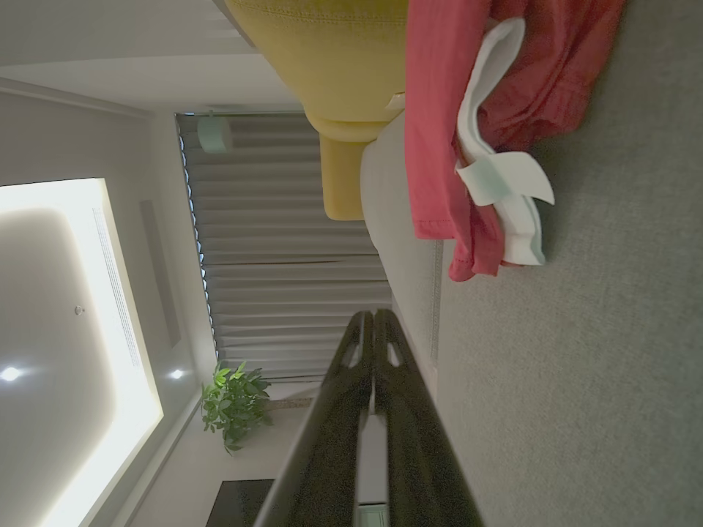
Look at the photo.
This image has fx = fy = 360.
Taking depth into account, the spot at column 181, row 353 and the spot at column 159, row 202 are 1.67 m apart.
Out of the spot at column 0, row 102 and the spot at column 242, row 465, closest to the camera is the spot at column 0, row 102.
Looking at the spot at column 544, row 182 and the spot at column 315, row 345, the one further back is the spot at column 315, row 345.
In this image, the spot at column 159, row 202 is behind the spot at column 221, row 126 by roughly 0.69 m.
The z-distance from the camera to the spot at column 181, row 353 is 4.12 m.
The real-world distance between the spot at column 221, row 126 and the spot at column 544, row 182 is approximately 3.40 m.
The estimated distance from the spot at column 315, row 345 to the spot at column 242, row 465 is 1.51 m.
